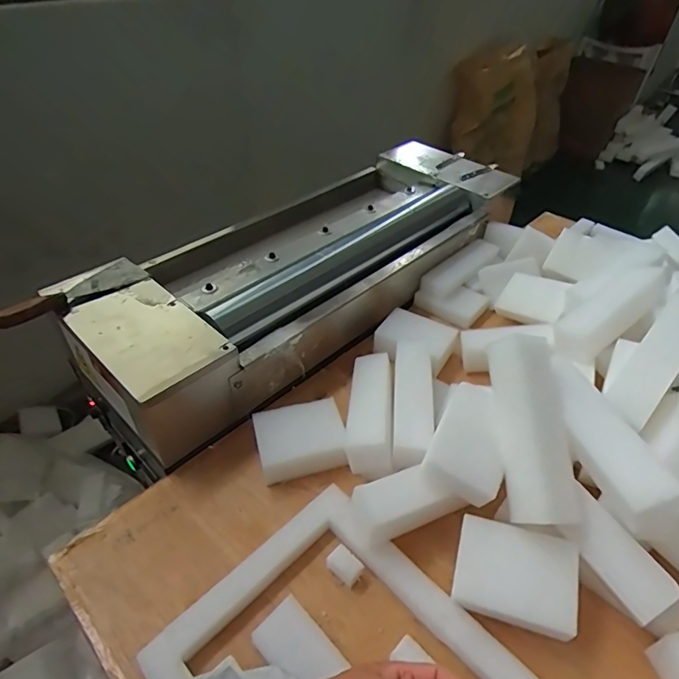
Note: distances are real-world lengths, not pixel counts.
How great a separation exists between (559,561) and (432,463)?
15.4cm

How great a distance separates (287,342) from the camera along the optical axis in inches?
25.29

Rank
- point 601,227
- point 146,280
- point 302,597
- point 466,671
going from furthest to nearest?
point 601,227 → point 146,280 → point 302,597 → point 466,671

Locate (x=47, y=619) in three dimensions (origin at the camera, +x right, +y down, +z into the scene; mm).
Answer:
(-554, 531, 886)

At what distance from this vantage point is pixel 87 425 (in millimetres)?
1293

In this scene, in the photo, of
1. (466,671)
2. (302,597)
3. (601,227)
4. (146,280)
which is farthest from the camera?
(601,227)

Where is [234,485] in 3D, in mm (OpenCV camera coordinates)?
(-132, 184, 589)

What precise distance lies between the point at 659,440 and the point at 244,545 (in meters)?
0.489

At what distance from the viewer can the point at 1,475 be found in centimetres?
99.5

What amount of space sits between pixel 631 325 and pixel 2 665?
49.28 inches

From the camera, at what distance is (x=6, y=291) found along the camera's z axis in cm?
86.2

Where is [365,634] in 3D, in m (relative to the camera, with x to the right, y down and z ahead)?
(0.026, 0.299, 0.475)

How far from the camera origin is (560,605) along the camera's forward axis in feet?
1.430

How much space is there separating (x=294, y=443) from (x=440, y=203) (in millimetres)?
577

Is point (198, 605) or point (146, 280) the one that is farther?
point (146, 280)

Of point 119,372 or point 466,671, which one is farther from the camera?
point 119,372

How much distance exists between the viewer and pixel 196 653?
454 mm

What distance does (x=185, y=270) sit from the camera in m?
0.799

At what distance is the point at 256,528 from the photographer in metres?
0.570

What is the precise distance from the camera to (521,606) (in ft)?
1.457

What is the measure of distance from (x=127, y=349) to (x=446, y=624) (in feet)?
1.529

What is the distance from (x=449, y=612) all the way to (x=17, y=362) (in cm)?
99.3

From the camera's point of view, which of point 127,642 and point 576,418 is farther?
point 576,418
